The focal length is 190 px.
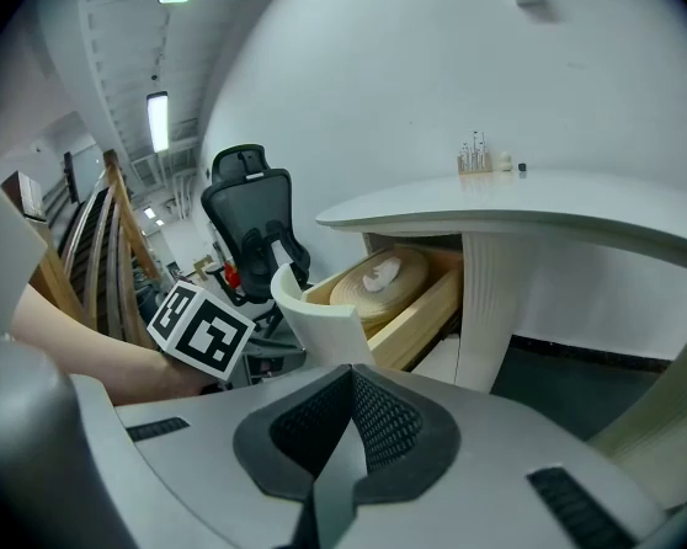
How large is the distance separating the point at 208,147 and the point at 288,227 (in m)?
2.210

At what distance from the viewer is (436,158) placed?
54.1cm

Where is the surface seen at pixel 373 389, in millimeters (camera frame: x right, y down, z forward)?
(14, 56, 82)

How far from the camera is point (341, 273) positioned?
40.0cm

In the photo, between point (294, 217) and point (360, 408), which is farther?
point (294, 217)

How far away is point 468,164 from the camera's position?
0.465m

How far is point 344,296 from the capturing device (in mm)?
351

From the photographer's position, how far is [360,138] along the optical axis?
694 millimetres

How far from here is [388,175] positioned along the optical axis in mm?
701

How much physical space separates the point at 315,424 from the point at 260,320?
1535 millimetres

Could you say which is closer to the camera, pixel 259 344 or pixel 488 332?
pixel 259 344

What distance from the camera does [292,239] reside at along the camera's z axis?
1113mm

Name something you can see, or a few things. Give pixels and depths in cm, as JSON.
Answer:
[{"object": "open drawer", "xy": [390, 304], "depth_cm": 28.9}]

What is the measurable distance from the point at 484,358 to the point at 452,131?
2.240ft

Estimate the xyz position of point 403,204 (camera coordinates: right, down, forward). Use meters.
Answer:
(0.078, -0.092, 0.229)

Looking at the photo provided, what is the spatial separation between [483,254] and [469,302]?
9.0 centimetres

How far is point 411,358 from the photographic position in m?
0.255

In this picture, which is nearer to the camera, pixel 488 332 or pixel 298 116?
pixel 488 332
